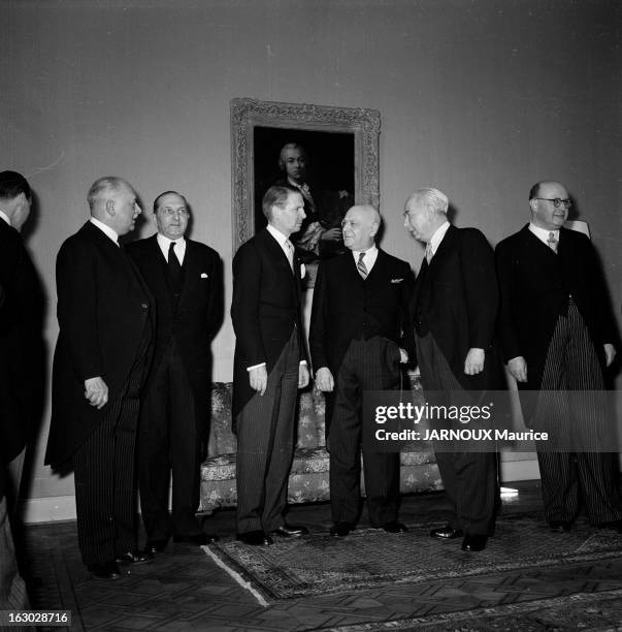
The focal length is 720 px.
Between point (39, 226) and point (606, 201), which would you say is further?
point (606, 201)

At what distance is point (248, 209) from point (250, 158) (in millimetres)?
335

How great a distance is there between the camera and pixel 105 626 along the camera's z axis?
2545 millimetres

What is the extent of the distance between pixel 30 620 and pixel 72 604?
4.31 ft

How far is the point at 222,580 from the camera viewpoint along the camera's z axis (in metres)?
3.04

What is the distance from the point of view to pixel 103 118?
177 inches

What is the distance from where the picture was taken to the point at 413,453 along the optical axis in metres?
4.35

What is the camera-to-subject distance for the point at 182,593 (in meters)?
2.89

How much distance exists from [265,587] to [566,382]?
1865 millimetres

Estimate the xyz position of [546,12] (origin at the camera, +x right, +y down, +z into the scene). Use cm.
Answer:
(180, -232, 555)

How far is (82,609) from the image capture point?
107 inches

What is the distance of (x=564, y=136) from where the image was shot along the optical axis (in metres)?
5.57

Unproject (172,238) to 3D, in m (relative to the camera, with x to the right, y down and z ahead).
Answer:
(-0.70, -0.40, 3.70)

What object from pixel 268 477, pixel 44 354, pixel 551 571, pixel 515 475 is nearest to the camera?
pixel 551 571

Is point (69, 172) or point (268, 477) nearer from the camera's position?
point (268, 477)

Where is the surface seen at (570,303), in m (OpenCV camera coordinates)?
(1.33, -0.07, 3.71)

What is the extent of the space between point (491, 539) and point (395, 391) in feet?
2.83

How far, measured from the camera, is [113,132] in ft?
14.8

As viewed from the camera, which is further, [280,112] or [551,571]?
[280,112]

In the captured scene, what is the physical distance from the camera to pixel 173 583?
118 inches

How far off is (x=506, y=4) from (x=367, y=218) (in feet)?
9.02

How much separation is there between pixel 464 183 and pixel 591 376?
6.94ft

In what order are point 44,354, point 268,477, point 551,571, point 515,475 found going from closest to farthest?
1. point 551,571
2. point 268,477
3. point 44,354
4. point 515,475
